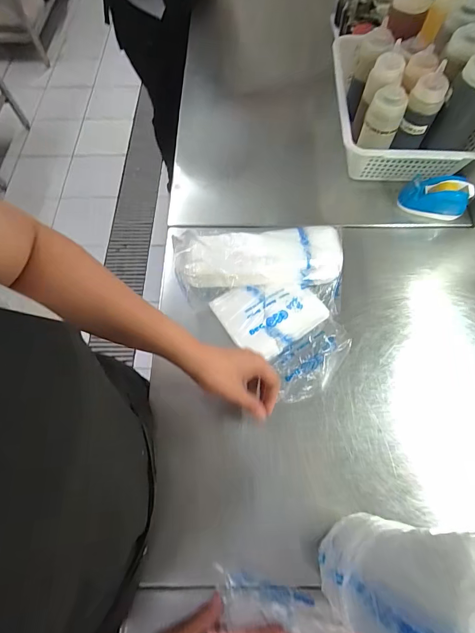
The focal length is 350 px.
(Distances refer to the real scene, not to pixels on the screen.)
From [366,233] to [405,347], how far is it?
0.747ft

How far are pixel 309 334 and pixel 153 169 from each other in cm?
162.9

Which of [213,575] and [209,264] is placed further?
[209,264]

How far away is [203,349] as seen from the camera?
0.427 meters

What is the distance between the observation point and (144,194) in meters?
1.842

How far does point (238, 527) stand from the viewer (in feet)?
1.604

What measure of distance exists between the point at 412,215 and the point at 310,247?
22.7 cm

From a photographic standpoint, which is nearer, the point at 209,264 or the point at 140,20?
the point at 209,264

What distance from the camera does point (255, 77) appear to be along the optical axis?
102.8 cm

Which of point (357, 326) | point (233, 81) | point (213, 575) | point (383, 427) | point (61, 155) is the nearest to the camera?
point (213, 575)

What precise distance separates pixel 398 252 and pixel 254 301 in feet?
0.952

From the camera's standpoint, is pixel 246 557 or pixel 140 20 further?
pixel 140 20

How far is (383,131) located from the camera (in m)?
0.594

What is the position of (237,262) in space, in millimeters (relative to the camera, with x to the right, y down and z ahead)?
(1, -93, 597)

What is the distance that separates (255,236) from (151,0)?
0.876 meters

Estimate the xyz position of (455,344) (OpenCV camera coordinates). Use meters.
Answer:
(0.357, 0.045, 0.574)

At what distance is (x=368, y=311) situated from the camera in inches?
23.42

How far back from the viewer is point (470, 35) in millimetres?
532

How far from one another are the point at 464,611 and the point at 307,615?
0.287 m

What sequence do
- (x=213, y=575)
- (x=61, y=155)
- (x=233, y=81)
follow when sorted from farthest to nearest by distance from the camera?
1. (x=61, y=155)
2. (x=233, y=81)
3. (x=213, y=575)

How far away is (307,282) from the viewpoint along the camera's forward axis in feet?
1.982

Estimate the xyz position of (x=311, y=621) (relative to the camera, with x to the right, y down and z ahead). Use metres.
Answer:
(0.085, 0.347, 0.417)

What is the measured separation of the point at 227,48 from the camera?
3.211 feet
